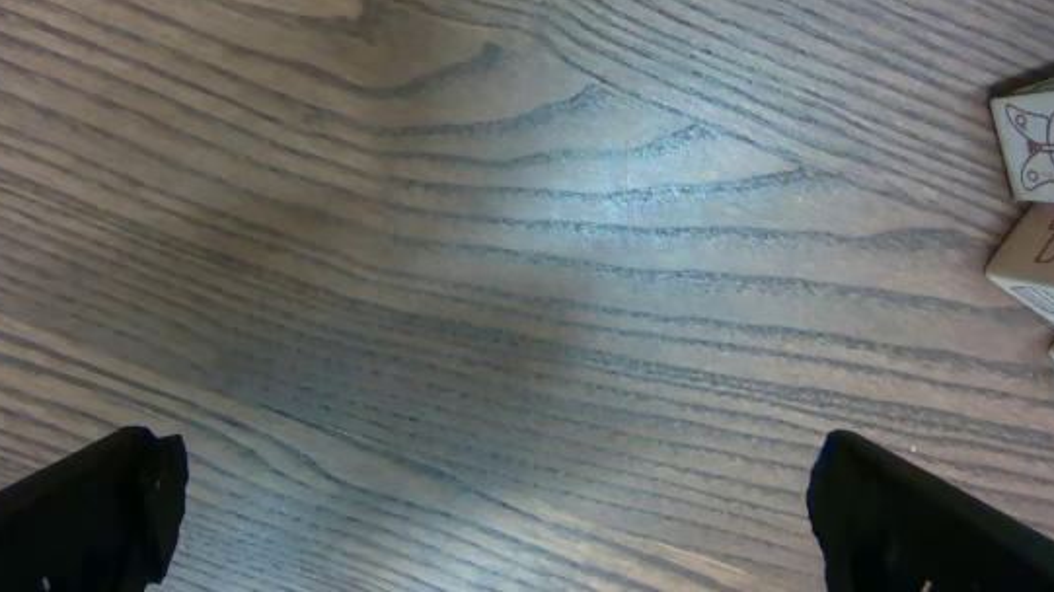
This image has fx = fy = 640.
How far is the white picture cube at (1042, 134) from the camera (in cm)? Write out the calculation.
Physical span ~ 3.1 cm
Endpoints: (1042, 82), (1042, 199)
Apparent span = 199 - 82 = 117 px
Distance from the camera = focal length * physical span / apparent span = 640 * 3.1 / 117 = 17.0 cm
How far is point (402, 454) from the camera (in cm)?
18.8
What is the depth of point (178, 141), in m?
0.18
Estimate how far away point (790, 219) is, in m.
0.18
